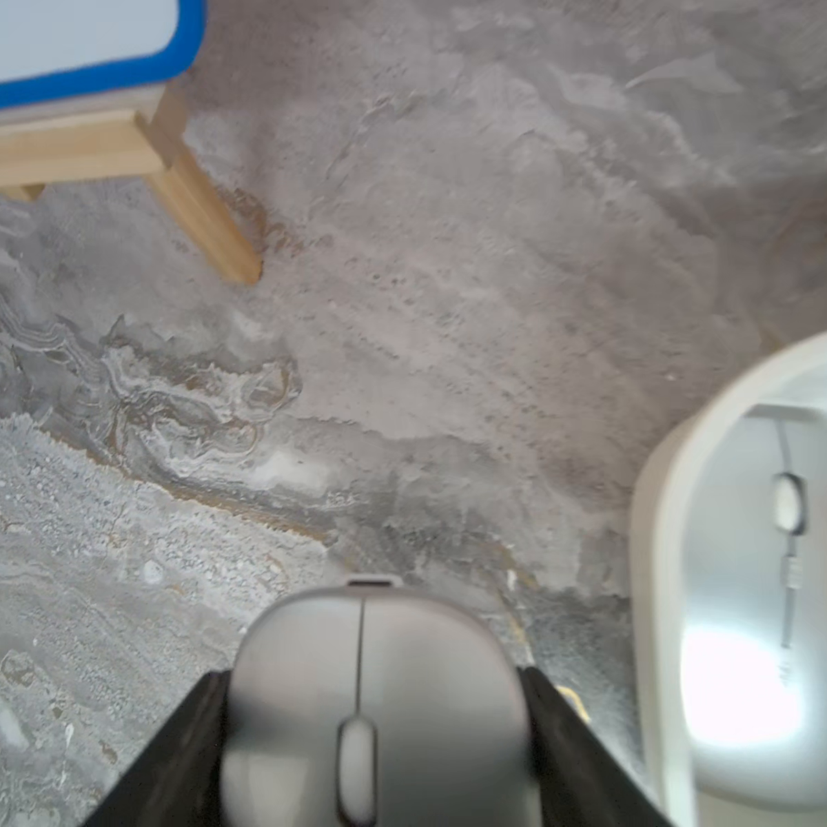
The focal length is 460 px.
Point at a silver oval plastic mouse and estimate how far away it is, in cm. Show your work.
Location: (376, 701)
Endpoints: (227, 703), (525, 703)
Size in pixels = 525 - 227 = 298 px
True size ≈ 5.0 cm
Distance from the camera = focal length · true size / size in pixels = 460 · 5.0 / 298 = 7.7 cm
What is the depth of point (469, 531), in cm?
17.8
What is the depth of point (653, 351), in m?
0.17
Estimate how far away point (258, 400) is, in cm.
20.3
